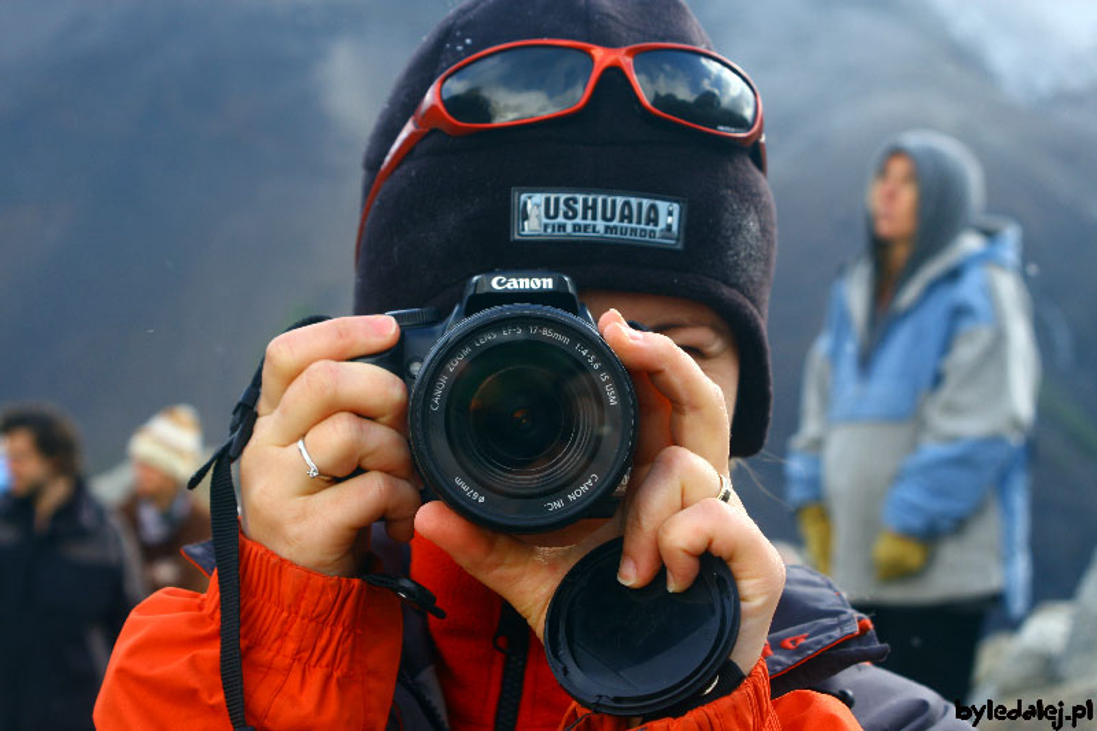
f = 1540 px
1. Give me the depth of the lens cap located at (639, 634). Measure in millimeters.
about 534 millimeters
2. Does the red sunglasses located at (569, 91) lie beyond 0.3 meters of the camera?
yes
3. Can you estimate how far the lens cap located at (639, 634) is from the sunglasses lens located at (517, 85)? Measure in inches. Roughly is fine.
about 9 inches
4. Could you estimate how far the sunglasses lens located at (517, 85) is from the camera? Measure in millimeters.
about 630 millimeters
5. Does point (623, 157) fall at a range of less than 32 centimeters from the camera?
no
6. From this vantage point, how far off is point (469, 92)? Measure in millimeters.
about 630 millimeters
